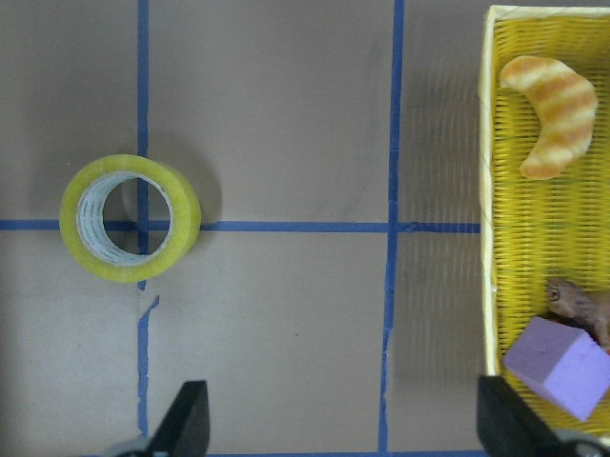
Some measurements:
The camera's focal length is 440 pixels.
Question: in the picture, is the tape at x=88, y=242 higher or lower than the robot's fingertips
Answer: The tape at x=88, y=242 is higher in the picture.

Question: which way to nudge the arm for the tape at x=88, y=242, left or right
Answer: My answer: left.

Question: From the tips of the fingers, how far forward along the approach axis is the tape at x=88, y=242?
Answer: Around 0.221 m forward.

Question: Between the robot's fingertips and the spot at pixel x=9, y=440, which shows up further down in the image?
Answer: The spot at pixel x=9, y=440 is further down in the image.

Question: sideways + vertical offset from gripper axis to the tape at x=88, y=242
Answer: Move 0.202 m left and 0.024 m up.

